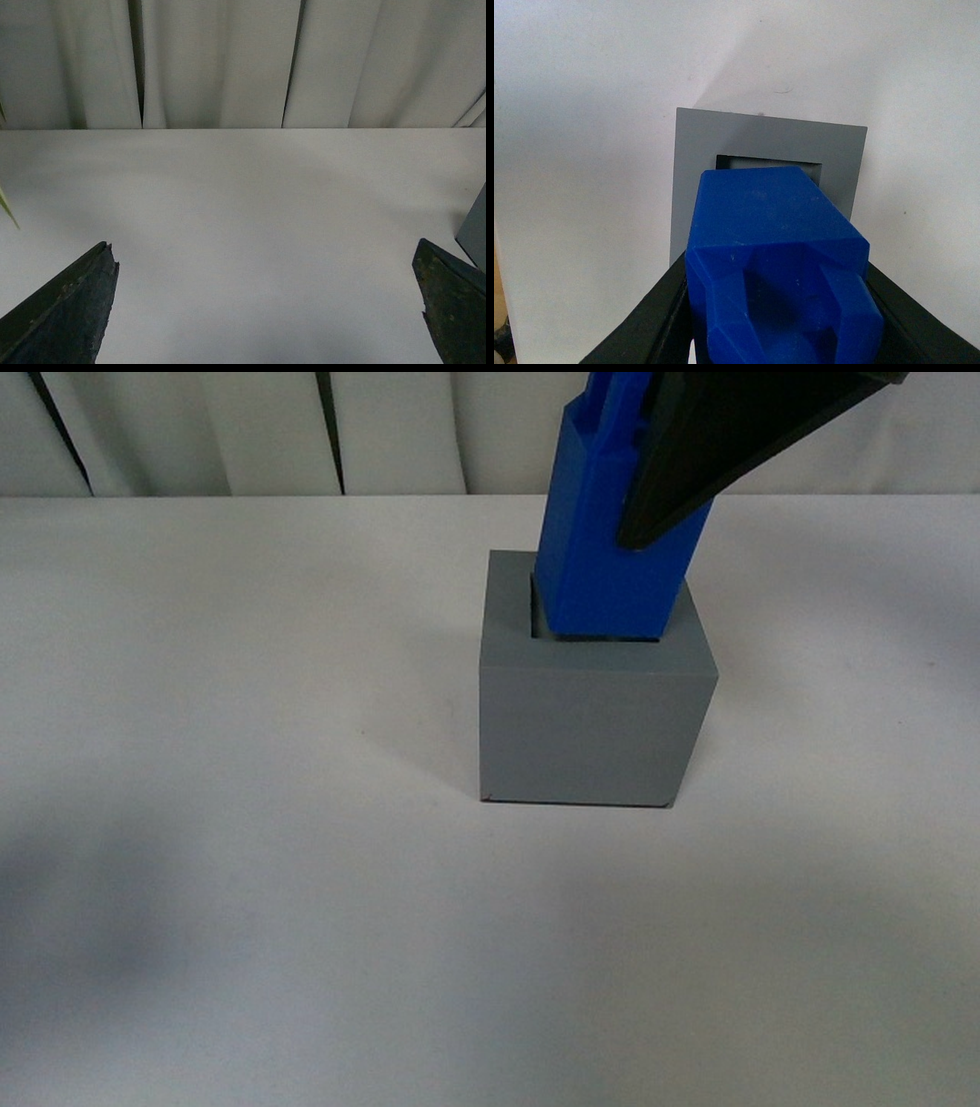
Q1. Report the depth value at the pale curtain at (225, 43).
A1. 19.0 inches

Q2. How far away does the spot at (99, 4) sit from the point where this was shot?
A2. 16.7 inches

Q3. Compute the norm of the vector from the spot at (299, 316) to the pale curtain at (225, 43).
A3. 14.0 inches

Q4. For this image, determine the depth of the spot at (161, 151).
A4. 19.5 inches

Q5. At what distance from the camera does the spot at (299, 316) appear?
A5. 11.4 inches

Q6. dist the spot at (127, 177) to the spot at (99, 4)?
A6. 8.2 inches

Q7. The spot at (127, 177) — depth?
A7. 17.1 inches

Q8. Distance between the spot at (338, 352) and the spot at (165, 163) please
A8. 12.0 inches

